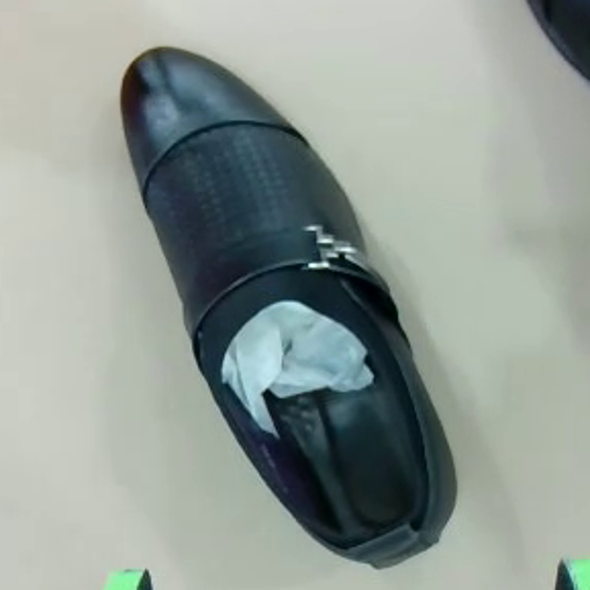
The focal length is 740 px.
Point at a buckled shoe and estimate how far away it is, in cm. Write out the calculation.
Position in the image: (248, 203)
Opposite edges: (193, 336), (373, 269)
Size in the image = √((373 − 193)² + (336 − 269)²) = 192 px
True size ≈ 7.5 cm
Depth = focal length × true size ÷ size in the image = 740 × 7.5 ÷ 192 = 28.9 cm
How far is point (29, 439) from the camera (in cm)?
38.7
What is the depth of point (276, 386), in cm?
32.5
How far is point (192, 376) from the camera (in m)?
0.38
